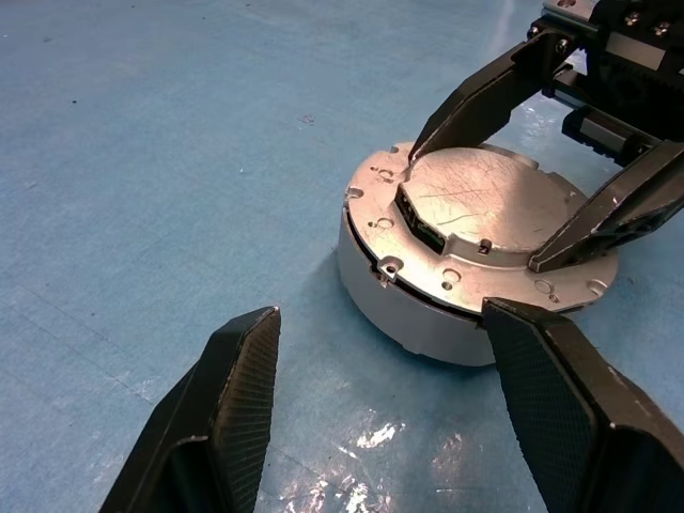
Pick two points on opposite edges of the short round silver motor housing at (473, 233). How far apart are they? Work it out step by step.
Real size ≈ 9.0 cm
Edge pixels: (355, 304), (564, 179)
Size in pixels = √((564 - 355)² + (304 - 179)²) = 244 px
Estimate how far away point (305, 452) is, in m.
0.116
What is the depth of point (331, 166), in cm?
20.9
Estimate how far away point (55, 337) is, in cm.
13.0
